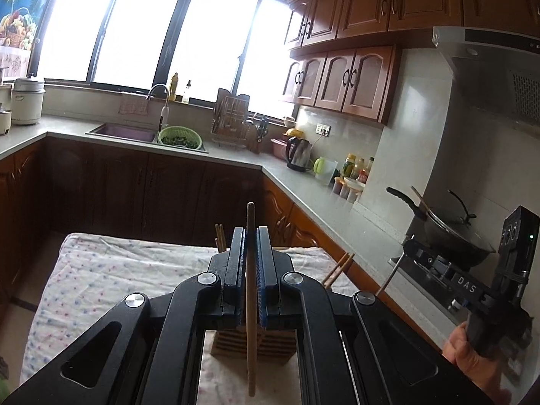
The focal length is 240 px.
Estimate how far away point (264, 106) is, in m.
2.152
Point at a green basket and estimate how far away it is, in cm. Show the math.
Position in the image: (169, 132)
Edge pixels: (159, 133), (202, 141)
Span in pixels = √((202 − 159)² + (141 − 133)²) = 44 px
Actual span ≈ 30.7 cm
Distance = focal length × actual span / span in pixels = 240 × 30.7 / 44 = 167.5 cm
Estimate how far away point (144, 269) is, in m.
0.469
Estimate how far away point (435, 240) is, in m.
0.575
